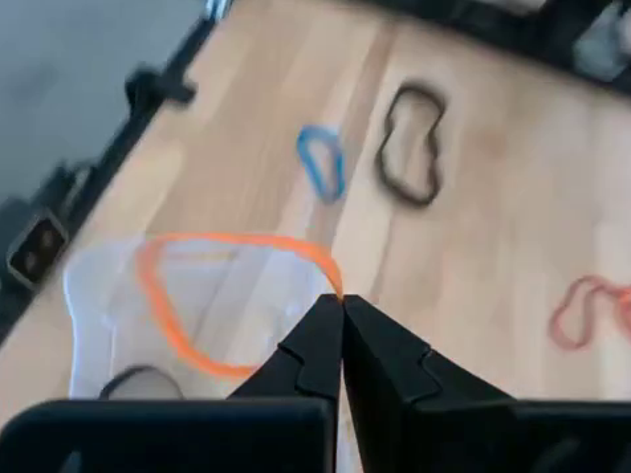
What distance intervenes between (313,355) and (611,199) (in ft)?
1.55

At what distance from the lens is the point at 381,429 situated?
2.84 inches

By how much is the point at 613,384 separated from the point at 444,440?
377 mm

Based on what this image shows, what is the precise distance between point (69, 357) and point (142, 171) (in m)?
0.15

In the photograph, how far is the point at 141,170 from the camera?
1.130ft

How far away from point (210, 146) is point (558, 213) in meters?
0.33

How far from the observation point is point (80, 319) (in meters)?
0.28

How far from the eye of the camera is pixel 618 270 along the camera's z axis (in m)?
0.40

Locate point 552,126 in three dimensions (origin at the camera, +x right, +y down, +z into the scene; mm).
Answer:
(254, -118, 470)

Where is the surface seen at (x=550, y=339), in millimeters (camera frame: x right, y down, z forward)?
(188, 83, 350)

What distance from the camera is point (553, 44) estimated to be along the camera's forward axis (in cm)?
50.2

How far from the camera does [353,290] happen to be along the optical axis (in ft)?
1.10

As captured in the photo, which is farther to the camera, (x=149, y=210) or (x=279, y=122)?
(x=279, y=122)

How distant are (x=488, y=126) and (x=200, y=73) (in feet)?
0.97

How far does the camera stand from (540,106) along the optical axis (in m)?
0.48

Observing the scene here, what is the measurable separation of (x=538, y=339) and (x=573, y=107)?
29.1cm

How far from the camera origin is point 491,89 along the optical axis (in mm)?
479

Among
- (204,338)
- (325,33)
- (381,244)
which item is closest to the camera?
(204,338)

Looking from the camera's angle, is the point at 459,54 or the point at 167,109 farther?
the point at 459,54

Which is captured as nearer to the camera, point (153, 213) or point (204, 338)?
point (204, 338)

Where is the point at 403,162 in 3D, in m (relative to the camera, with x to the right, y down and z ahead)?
(0.082, -0.069, 0.405)

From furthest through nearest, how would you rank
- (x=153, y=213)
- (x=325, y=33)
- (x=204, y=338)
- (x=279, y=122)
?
(x=325, y=33), (x=279, y=122), (x=153, y=213), (x=204, y=338)

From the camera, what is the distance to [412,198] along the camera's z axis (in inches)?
15.18
